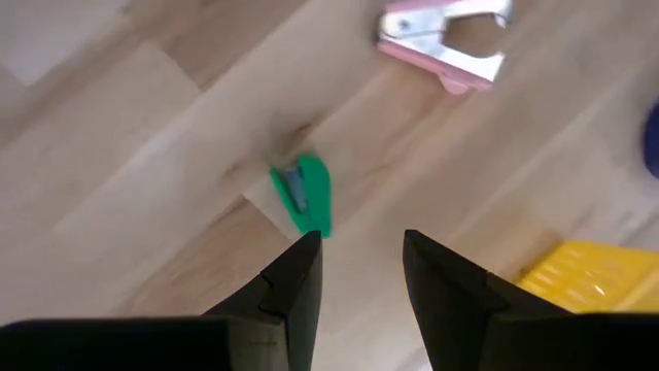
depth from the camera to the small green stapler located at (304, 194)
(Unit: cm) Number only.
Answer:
15
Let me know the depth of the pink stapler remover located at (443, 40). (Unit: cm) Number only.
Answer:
15
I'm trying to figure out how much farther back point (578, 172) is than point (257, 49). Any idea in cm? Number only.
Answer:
5
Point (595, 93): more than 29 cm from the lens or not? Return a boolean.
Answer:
False
